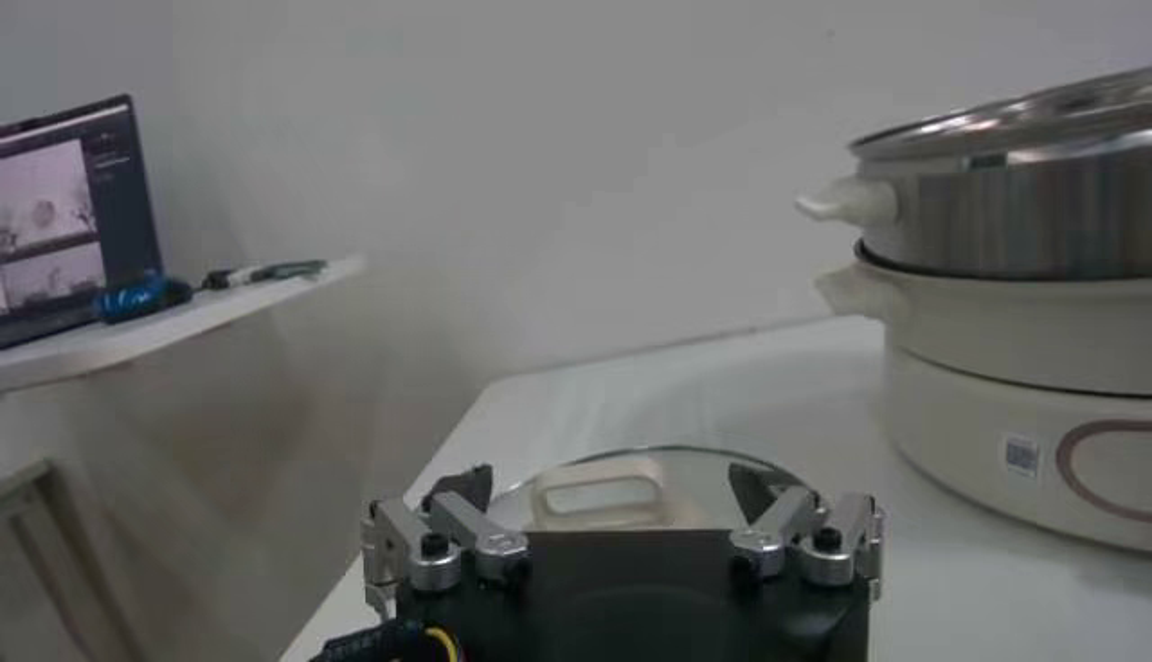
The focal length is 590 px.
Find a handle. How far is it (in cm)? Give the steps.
Position in the image: (857, 200)
Edges: (809, 194), (897, 208)
Size in pixels = √((897 − 809)² + (208 − 194)²) = 89 px
True size ≈ 5.6 cm
Distance from the camera = focal length × true size ÷ size in pixels = 590 × 5.6 ÷ 89 = 37.1 cm
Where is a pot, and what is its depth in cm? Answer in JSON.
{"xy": [998, 191], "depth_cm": 27.5}
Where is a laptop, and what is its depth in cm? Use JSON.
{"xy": [78, 231], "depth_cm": 73.4}
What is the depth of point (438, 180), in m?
0.763
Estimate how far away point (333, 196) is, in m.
0.790
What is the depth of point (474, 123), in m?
0.736
